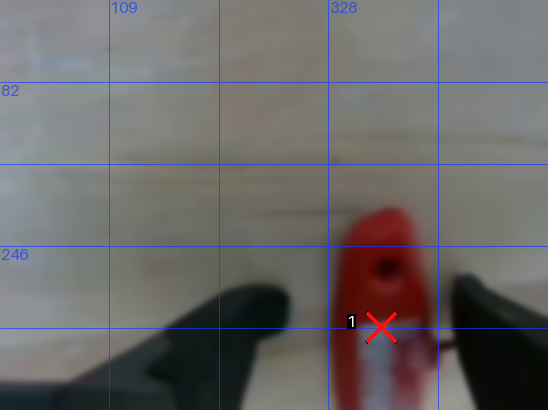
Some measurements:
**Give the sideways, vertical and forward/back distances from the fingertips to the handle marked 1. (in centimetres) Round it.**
right by 0, down by 0 and back by 1

